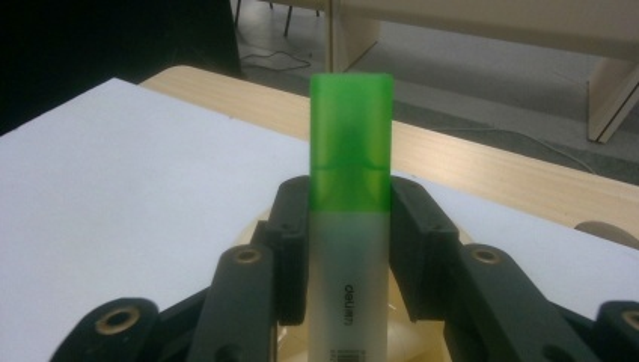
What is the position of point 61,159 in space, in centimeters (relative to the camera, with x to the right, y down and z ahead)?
(-24.6, -2.1, 31.0)

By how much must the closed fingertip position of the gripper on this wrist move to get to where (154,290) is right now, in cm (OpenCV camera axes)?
(-11.6, 6.5, 10.1)

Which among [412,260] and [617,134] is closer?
[412,260]

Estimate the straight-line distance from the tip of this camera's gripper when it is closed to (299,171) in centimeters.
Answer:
17.8

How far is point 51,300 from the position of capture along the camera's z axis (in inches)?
8.26

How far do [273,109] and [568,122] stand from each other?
159.5 centimetres

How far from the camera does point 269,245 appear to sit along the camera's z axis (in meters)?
0.069

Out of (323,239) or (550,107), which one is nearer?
(323,239)

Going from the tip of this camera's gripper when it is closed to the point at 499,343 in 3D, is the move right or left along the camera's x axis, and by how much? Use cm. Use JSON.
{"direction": "right", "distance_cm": 1.8}

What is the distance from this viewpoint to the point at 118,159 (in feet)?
1.008

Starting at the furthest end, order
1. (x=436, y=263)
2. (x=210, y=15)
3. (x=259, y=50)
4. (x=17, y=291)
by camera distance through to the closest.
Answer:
(x=259, y=50), (x=210, y=15), (x=17, y=291), (x=436, y=263)

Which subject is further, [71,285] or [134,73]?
[134,73]

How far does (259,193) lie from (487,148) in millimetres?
234

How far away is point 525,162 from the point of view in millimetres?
318

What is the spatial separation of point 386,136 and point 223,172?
23.4 cm

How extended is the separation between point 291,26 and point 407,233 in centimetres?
245.4

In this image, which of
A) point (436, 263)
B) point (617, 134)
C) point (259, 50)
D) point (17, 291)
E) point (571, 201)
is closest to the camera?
point (436, 263)

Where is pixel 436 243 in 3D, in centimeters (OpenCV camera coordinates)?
(2.4, 1.3, 6.8)

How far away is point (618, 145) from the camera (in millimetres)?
1341

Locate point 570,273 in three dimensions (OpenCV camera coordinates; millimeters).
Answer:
(164, 61, 212)

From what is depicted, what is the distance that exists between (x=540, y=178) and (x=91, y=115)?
1.528ft

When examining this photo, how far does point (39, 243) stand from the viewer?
24.2cm

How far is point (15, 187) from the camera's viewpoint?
285mm

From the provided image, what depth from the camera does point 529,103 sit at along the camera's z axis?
1.572m

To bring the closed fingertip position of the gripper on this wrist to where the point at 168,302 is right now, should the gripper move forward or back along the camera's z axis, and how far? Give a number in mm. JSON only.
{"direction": "forward", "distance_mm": 94}

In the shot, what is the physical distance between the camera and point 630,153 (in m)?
1.306

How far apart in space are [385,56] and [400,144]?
5.819 feet
